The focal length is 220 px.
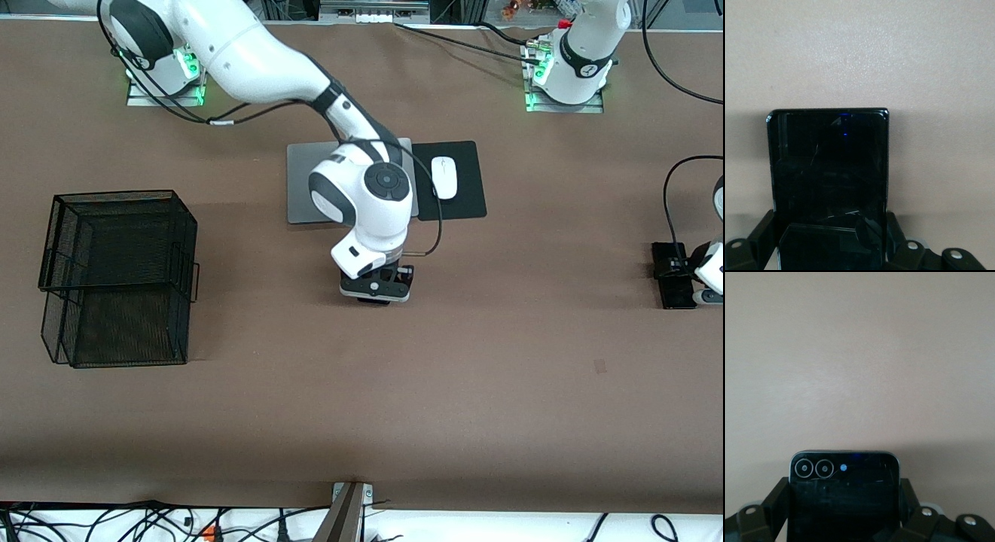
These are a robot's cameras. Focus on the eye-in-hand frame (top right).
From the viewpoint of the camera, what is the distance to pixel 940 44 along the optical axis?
0.429 feet

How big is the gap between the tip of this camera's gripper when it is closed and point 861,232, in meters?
0.039

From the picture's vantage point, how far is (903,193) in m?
0.147

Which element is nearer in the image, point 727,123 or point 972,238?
point 727,123

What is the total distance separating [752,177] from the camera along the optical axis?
0.446 feet

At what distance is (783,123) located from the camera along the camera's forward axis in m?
0.120

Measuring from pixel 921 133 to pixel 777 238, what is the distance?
0.113m

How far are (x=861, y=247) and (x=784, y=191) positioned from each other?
5.8cm

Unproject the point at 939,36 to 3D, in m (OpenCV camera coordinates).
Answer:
(0.046, -0.057, 0.130)

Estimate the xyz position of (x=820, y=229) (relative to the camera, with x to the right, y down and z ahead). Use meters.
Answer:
(-0.024, 0.058, 0.131)

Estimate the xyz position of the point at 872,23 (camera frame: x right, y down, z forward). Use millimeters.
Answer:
(7, -63, 125)

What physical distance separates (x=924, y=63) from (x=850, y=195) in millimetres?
89

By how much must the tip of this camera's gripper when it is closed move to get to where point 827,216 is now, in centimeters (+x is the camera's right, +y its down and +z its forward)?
(0.2, -1.5, -3.3)

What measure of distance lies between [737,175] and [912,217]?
0.394 feet

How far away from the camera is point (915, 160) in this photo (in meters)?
0.143

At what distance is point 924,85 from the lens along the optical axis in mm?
134

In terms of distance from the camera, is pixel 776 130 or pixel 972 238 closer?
pixel 776 130

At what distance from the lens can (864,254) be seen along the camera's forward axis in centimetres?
13.2

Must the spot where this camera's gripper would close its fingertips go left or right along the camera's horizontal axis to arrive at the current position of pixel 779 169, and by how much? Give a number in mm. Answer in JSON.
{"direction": "left", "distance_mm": 25}

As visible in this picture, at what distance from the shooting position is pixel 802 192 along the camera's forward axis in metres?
0.128

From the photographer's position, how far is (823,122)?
12.0cm

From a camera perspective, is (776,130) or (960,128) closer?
(776,130)
